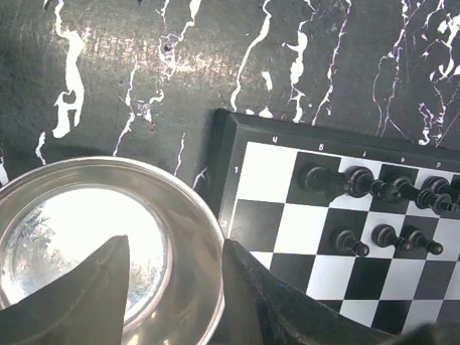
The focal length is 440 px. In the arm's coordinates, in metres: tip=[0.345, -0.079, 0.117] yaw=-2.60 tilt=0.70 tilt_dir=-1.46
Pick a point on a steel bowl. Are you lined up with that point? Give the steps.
Steel bowl: pixel (83, 200)
Spot straight below the gripper: (121, 190)
Gap right in the image ≈ -0.019 m
Gap up in the image ≈ -0.006 m
Image right, in the arm's axes = (cos(yaw), sin(yaw)) = (cos(-2.60), sin(-2.60)) = (-0.857, -0.516)
Image up, in the arm's axes = (-sin(yaw), cos(yaw)) = (0.516, -0.857)
Move = gap right × image right + gap up × image up = -0.019 × (-0.857, -0.516) + (-0.006) × (0.516, -0.857) = (0.013, 0.015) m
Target = tip + move = (0.345, -0.079) + (0.013, 0.015) = (0.358, -0.064) m
Length of the move = √(0.013² + 0.015²) = 0.01985 m
Lined up (within 0.02 m)? 0.01985 < 0.02, so yes
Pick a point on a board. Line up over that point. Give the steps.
Board: pixel (397, 291)
Spot straight below the gripper: (121, 190)
Gap right in the image ≈ 0.196 m
Gap up in the image ≈ -0.088 m
Image right, in the arm's axes = (cos(yaw), sin(yaw)) = (cos(-2.60), sin(-2.60)) = (-0.857, -0.516)
Image up, in the arm's axes = (-sin(yaw), cos(yaw)) = (0.516, -0.857)
Move = gap right × image right + gap up × image up = 0.196 × (-0.857, -0.516) + (-0.088) × (0.516, -0.857) = (-0.213, -0.026) m
Target = tip + move = (0.345, -0.079) + (-0.213, -0.026) = (0.132, -0.105) m
Length of the move = √((-0.213)² + (-0.026)²) = 0.215 m
Lined up to begin with (within 0.02 m)? 0.215 ≥ 0.02, so no
